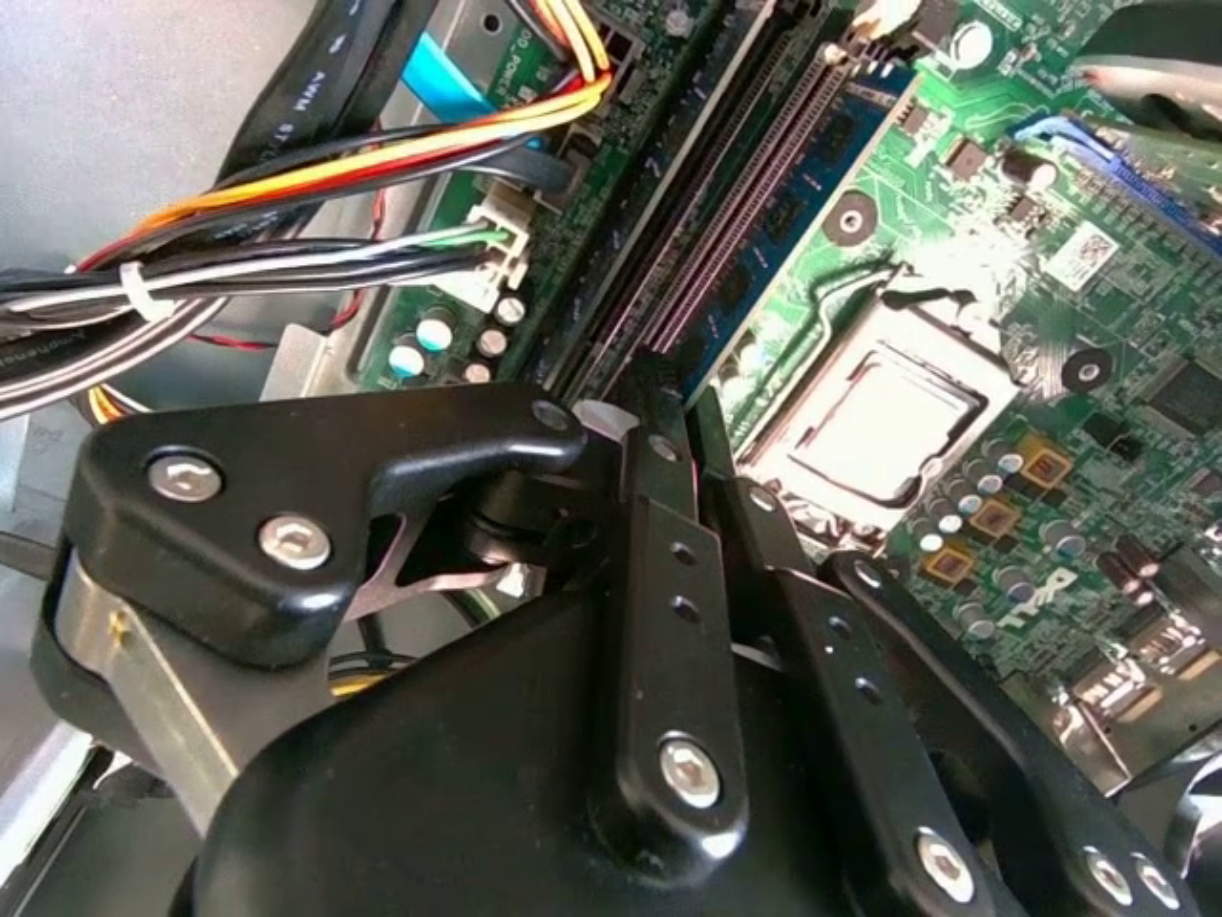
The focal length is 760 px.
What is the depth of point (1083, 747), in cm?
23.8
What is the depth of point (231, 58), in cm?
16.1
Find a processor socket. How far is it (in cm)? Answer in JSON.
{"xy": [905, 392], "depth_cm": 18.2}
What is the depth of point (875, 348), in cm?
17.6
